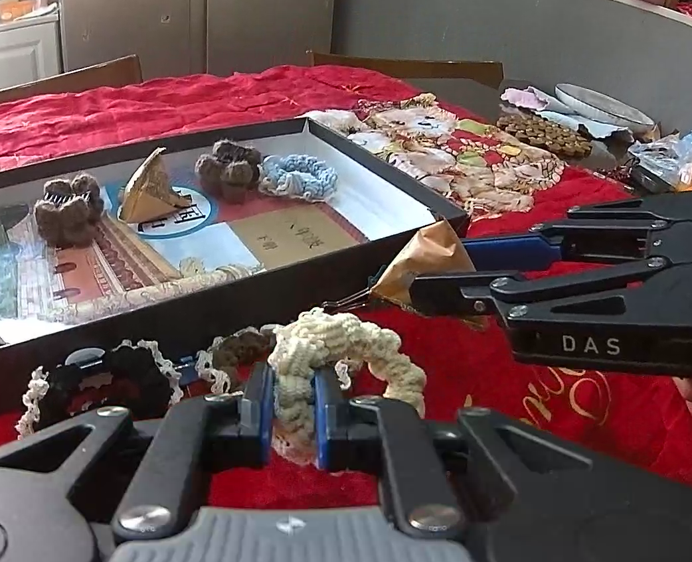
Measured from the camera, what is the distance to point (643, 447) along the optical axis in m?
0.23

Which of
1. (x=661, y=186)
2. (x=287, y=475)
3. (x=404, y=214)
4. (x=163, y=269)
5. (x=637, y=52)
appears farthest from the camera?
(x=637, y=52)

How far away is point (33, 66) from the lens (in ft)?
4.56

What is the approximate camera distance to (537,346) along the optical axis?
0.524ft

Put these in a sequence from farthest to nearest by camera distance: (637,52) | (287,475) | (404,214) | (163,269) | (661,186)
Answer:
(637,52) → (661,186) → (404,214) → (163,269) → (287,475)

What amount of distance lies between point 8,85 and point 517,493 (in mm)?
1930

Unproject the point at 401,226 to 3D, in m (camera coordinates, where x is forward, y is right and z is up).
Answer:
(0.370, 0.042, 0.041)

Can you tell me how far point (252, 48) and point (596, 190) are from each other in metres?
1.32

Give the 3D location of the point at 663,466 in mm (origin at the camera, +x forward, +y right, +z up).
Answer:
(217, 177, -103)

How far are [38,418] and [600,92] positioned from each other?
1.12 meters

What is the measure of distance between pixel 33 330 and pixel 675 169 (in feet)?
2.70

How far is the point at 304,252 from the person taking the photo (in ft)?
1.09

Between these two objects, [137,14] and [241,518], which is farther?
[137,14]

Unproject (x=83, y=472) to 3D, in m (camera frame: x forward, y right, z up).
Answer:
(0.065, -0.040, -0.031)

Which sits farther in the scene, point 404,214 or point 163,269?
point 404,214

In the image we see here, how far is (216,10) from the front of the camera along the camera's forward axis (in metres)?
1.34

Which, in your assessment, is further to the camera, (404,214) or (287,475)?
(404,214)

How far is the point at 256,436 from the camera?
95mm

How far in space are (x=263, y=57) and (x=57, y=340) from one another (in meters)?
1.54

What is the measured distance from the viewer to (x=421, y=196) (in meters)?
0.36

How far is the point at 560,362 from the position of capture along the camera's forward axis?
0.512 ft

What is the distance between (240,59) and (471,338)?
1.47 metres

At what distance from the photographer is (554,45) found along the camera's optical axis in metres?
1.00
